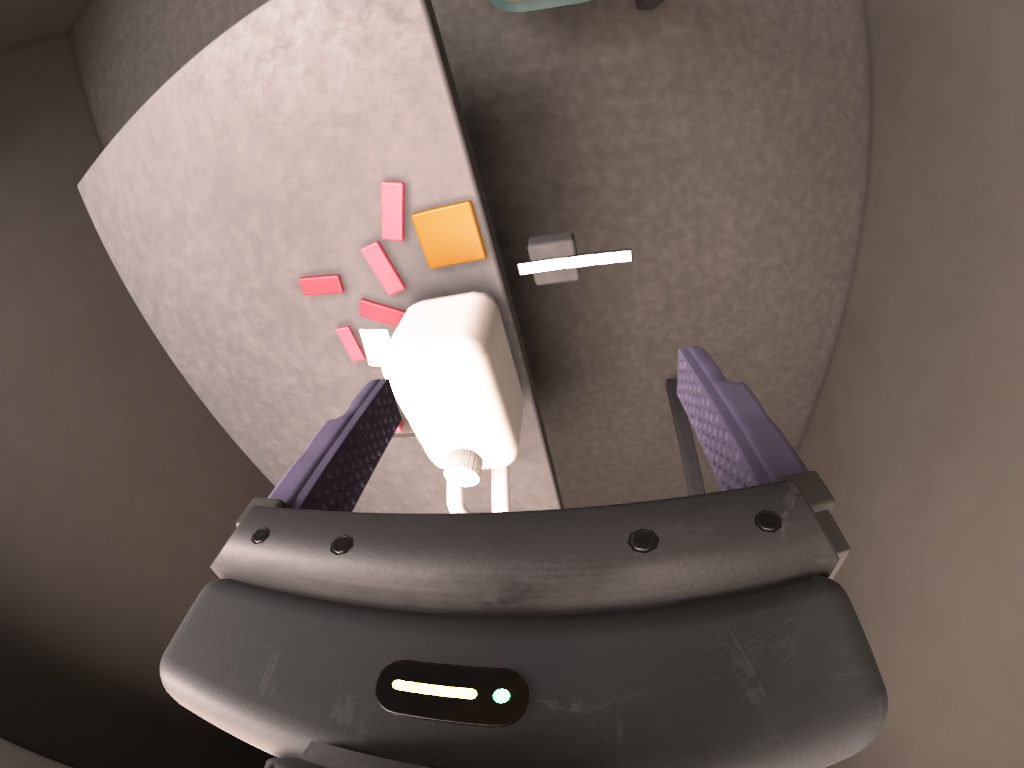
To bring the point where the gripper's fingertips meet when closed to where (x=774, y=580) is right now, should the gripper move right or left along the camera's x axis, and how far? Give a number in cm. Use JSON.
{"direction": "right", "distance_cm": 2.9}

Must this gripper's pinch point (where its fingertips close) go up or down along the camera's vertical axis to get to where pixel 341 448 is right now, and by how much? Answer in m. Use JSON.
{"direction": "down", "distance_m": 0.019}

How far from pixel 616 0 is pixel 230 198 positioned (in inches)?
50.34

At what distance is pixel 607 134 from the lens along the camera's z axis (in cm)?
118.6

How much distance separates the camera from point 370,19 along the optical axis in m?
0.484

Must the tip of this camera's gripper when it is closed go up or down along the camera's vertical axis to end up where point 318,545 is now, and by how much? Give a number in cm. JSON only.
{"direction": "down", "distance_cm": 2.8}

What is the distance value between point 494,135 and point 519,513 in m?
1.470

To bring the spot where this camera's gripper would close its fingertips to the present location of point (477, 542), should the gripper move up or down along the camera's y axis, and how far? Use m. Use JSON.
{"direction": "down", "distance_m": 0.024}

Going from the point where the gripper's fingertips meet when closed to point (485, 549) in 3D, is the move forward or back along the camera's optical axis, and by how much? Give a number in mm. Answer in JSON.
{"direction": "back", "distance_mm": 93}

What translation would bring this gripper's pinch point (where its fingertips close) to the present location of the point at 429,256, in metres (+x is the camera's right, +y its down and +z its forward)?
(-0.178, -0.265, 0.648)

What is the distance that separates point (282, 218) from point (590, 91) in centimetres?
103.6

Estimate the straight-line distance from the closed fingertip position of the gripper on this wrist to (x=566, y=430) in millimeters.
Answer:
2078

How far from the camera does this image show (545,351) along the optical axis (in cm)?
185.2

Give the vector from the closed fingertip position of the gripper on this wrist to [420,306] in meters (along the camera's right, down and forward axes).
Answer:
(-0.199, -0.163, 0.674)

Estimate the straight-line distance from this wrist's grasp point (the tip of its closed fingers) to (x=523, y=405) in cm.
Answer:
83.3

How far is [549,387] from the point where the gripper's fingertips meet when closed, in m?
1.854

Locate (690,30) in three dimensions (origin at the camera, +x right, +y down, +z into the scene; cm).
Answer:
(58.4, -115.6, 87.7)

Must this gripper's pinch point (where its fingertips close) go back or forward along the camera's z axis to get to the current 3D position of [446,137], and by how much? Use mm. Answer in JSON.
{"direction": "forward", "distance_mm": 490}

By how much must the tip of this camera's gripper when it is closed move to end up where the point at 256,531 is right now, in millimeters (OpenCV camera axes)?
(-59, 29, -85)

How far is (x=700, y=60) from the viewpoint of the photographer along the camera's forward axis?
0.944 metres
